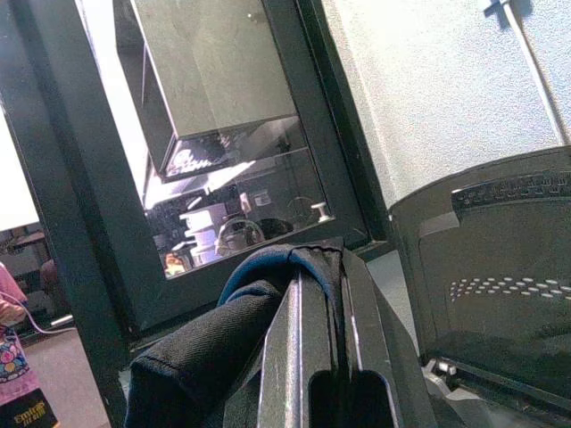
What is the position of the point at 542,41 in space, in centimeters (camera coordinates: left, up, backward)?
(-32.3, 21.1, -45.5)

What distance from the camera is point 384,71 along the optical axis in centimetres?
71.3

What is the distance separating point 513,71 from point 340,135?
351 mm

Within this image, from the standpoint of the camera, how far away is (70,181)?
0.541 meters

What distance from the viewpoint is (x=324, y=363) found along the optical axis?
67 mm

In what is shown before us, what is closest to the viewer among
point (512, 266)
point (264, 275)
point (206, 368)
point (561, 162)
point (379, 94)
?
point (206, 368)

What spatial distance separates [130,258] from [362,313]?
1.848ft

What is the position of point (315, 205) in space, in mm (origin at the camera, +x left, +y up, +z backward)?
(-63, 6, -777)

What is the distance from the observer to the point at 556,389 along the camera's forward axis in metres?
0.446

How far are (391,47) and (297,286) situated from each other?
0.704 metres

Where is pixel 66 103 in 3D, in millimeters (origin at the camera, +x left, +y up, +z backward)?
(341, 162, -557)

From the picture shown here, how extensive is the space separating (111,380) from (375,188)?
0.589 m

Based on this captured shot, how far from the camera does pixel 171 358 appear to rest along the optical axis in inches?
3.20

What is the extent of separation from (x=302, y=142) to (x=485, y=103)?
0.352 metres

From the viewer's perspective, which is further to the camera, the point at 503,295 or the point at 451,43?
the point at 451,43

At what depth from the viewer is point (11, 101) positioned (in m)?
0.512

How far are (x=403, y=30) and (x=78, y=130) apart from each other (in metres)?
0.576

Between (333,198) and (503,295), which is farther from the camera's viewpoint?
(333,198)

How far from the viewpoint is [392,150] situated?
0.753 meters

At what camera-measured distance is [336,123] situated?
2.581ft

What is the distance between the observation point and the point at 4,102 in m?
0.506

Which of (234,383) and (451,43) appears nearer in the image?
(234,383)

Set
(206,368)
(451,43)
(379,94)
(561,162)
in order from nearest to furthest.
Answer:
1. (206,368)
2. (561,162)
3. (451,43)
4. (379,94)
